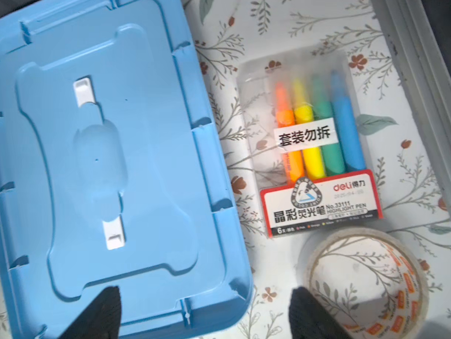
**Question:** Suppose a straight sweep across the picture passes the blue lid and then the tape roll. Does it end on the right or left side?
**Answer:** right

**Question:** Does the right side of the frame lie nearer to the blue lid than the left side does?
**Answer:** no

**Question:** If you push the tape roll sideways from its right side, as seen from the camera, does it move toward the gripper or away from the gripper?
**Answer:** toward the gripper

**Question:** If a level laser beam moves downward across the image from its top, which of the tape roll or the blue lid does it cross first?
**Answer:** the blue lid

